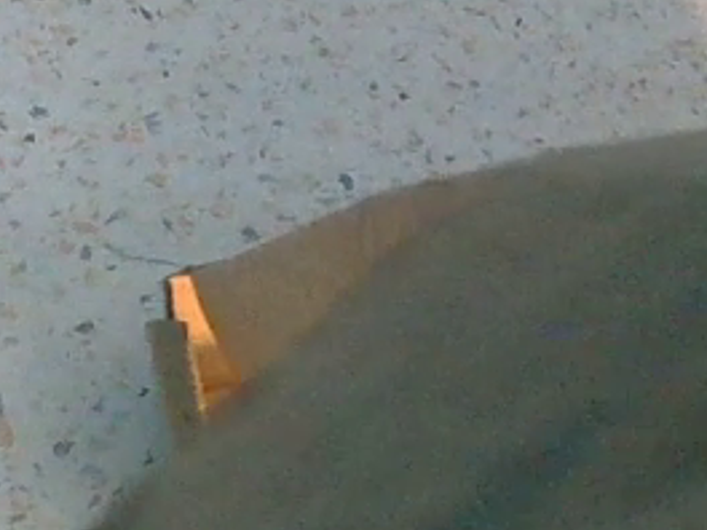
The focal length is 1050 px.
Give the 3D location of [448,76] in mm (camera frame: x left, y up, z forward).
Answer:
(-24, 48, 259)

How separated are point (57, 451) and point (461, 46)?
0.456 ft

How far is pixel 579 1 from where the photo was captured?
0.931 ft

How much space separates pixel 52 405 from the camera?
0.653 feet

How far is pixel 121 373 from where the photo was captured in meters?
0.205

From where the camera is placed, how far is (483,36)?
268 millimetres

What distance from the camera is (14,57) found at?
0.228m

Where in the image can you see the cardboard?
(681, 464)

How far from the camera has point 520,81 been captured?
26.5 centimetres

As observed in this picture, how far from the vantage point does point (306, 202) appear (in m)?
0.232

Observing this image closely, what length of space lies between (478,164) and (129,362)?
3.73 inches

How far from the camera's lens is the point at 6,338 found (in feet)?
0.663

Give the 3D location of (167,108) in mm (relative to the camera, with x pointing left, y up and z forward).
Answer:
(41, 35, 232)
